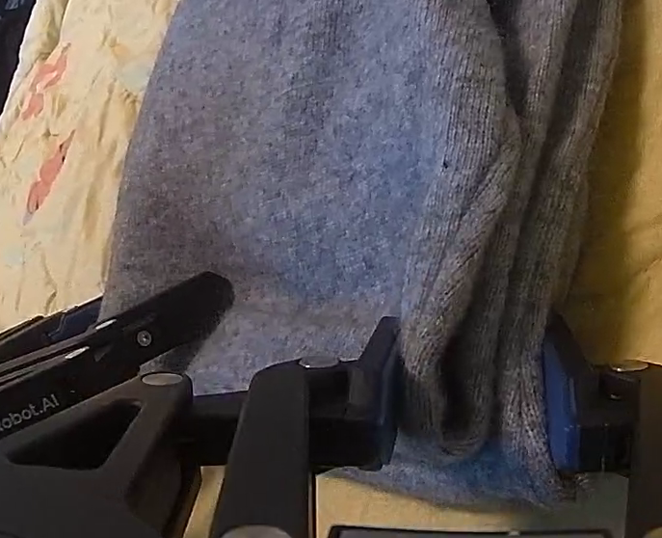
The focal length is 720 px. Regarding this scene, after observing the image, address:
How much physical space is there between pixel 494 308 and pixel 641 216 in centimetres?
5.0

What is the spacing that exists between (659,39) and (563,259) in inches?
2.80

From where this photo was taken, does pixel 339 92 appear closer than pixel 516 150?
No

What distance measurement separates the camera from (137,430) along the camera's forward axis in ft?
0.27

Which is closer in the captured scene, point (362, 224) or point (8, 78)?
point (362, 224)

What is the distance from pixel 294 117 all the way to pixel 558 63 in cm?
7.9

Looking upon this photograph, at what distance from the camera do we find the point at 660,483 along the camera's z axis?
0.218 feet

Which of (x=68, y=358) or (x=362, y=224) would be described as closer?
(x=362, y=224)

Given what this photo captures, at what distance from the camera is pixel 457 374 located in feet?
0.43

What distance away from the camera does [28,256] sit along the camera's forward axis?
1.609 ft

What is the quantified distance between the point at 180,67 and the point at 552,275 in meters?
0.19

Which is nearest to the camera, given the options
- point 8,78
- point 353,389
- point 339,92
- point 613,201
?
point 353,389

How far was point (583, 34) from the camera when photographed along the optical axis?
0.17m

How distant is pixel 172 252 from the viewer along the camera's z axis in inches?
8.97

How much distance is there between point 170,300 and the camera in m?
0.21

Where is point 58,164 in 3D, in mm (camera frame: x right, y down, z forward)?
(-211, -73, 521)

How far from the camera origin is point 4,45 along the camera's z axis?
2.642 ft

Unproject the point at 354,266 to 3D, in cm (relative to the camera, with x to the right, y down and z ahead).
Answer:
(0.6, -0.1, 17.4)

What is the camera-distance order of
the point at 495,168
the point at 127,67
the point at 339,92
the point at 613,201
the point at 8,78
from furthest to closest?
1. the point at 8,78
2. the point at 127,67
3. the point at 339,92
4. the point at 613,201
5. the point at 495,168

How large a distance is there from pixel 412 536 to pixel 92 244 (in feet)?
1.23

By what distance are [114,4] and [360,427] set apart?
0.59m

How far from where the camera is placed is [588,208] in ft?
0.54

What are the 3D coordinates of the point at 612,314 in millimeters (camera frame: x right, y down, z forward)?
(61, 11, 150)
